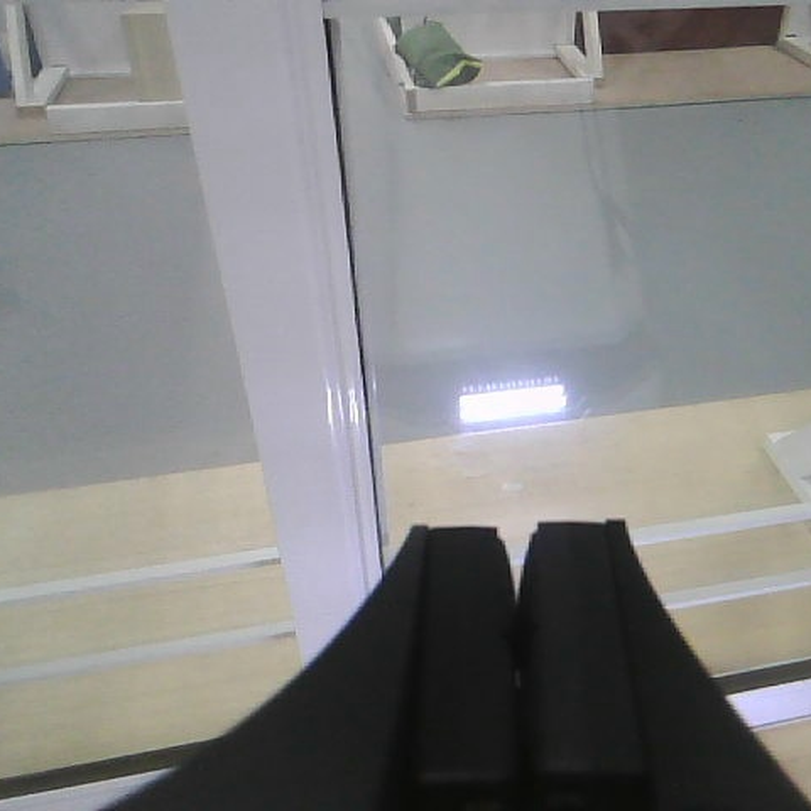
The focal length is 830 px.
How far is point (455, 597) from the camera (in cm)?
9.9
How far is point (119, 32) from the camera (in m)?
0.459
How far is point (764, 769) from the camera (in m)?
0.077
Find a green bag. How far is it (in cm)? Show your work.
Position in the image: (436, 51)
Edge pixels: (404, 32), (462, 85)
Size in pixels = sqrt((462 - 404)**2 + (85 - 32)**2) = 79 px
Actual size ~ 4.4 cm
Depth = focal length * actual size / size in pixels = 830 * 4.4 / 79 = 46.2 cm
